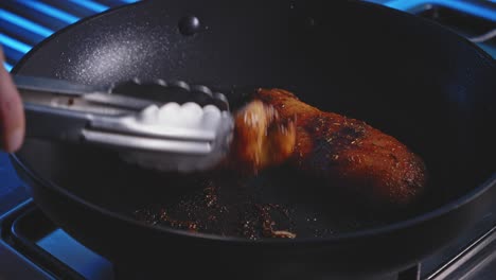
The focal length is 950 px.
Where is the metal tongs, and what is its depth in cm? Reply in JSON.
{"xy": [134, 120], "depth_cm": 53.9}
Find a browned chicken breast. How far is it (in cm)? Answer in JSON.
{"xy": [329, 149], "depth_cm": 69.6}
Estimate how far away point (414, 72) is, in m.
0.741
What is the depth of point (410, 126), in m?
0.738
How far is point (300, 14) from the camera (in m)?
0.774
